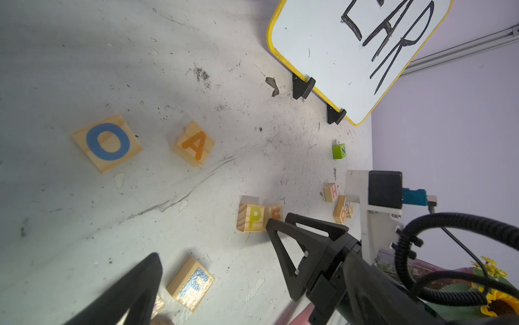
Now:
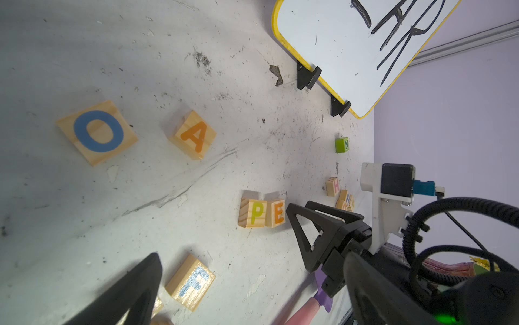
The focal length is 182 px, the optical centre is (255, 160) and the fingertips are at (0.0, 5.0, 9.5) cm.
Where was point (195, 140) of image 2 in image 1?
[195, 149]
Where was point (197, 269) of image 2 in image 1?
[197, 271]
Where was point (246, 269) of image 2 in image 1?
[245, 273]
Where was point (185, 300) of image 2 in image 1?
[185, 301]
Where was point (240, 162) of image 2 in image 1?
[238, 168]
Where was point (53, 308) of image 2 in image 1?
[63, 304]
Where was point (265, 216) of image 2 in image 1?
[263, 220]
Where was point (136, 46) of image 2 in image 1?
[141, 65]
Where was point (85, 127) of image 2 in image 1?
[96, 138]
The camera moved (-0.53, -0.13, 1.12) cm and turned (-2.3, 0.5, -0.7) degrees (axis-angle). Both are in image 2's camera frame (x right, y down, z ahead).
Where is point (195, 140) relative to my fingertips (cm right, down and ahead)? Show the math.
Same point in image 1: (195, 149)
Lens distortion: small
Corrected for the turn = (195, 149) rotated by (2.3, -0.5, 0.7) degrees = (193, 141)
Shift in x = 193 - 195 = -2 px, too small to triangulate
Estimated depth ≈ 15.9 cm
Right of the camera ≈ -5.2 cm
Down from the camera ≈ -1.6 cm
Offset = (right, down, depth) - fingertips = (-5.2, -1.6, 15.9) - (0.0, 5.0, 9.5) = (-5.2, -6.6, 6.4) cm
If I closed now, would that point be between the fingertips? no
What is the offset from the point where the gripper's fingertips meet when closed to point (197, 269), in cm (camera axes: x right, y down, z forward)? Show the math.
Same point in image 1: (197, 271)
Lens distortion: small
Corrected for the turn = (197, 271) rotated by (2.3, -0.5, 0.7) degrees = (195, 261)
Shift in y = 261 - 269 = -8 px, too small to triangulate
Estimated depth ≈ 15.7 cm
Right of the camera ≈ -5.0 cm
Down from the camera ≈ 8.8 cm
Offset = (right, down, depth) - fingertips = (-5.0, 8.8, 15.7) - (0.0, 5.0, 9.5) = (-5.0, 3.8, 6.2) cm
If I closed now, would that point be between the fingertips? no
